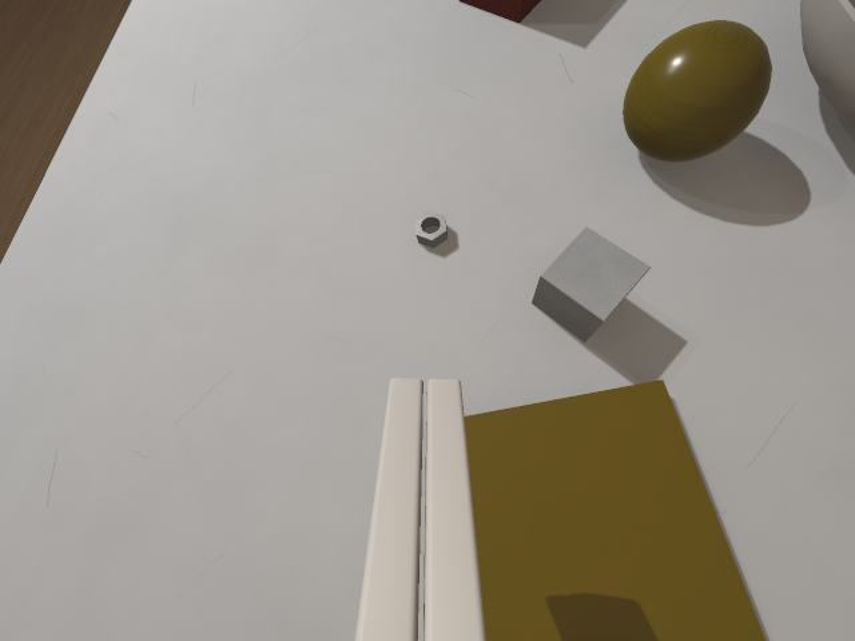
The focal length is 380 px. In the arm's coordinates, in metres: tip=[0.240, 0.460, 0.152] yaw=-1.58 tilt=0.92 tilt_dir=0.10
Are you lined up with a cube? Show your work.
Cube: at (587, 283)
Going straight down, the gripper lands at: (447, 428)
Gap right in the image ≈ 0.057 m
Gap up in the image ≈ 0.056 m
Image right, in the arm's axes = (cos(yaw), sin(yaw)) = (cos(-1.58), sin(-1.58)) = (-0.009, -1.000)
Image up, in the arm's axes = (-sin(yaw), cos(yaw)) = (1.000, -0.009)
Move = gap right × image right + gap up × image up = 0.057 × (-0.009, -1.000) + 0.056 × (1.000, -0.009) = (0.055, -0.058) m
Goal = tip + move = (0.240, 0.460) + (0.055, -0.058) = (0.295, 0.402) m
Length of the move = √(0.055² + (-0.058)²) = 0.080 m
Lined up (within 0.02 m)? 0.080 ≥ 0.02, so no
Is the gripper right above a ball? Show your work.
Ball: at (698, 91)
Going straight down, the gripper lands at: (447, 428)
Gap right in the image ≈ 0.106 m
Gap up in the image ≈ 0.132 m
Image right, in the arm's axes = (cos(yaw), sin(yaw)) = (cos(-1.58), sin(-1.58)) = (-0.009, -1.000)
Image up, in the arm's axes = (-sin(yaw), cos(yaw)) = (1.000, -0.009)
Move = gap right × image right + gap up × image up = 0.106 × (-0.009, -1.000) + 0.132 × (1.000, -0.009) = (0.131, -0.107) m
Goal = tip + move = (0.240, 0.460) + (0.131, -0.107) = (0.371, 0.353) m
Length of the move = √(0.131² + (-0.107)²) = 0.169 m
Lined up (within 0.02 m)? 0.169 ≥ 0.02, so no
